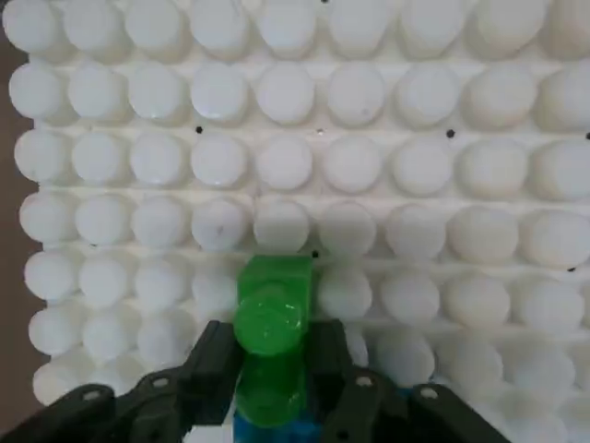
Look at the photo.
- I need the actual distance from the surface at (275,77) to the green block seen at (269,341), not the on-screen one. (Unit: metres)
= 0.114
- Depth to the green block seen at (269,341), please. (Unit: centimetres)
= 12.5
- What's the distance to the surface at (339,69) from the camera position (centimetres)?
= 15.9
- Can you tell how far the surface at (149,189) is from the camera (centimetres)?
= 18.8
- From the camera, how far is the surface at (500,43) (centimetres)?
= 15.0
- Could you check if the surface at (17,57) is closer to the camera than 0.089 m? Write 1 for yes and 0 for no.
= 0
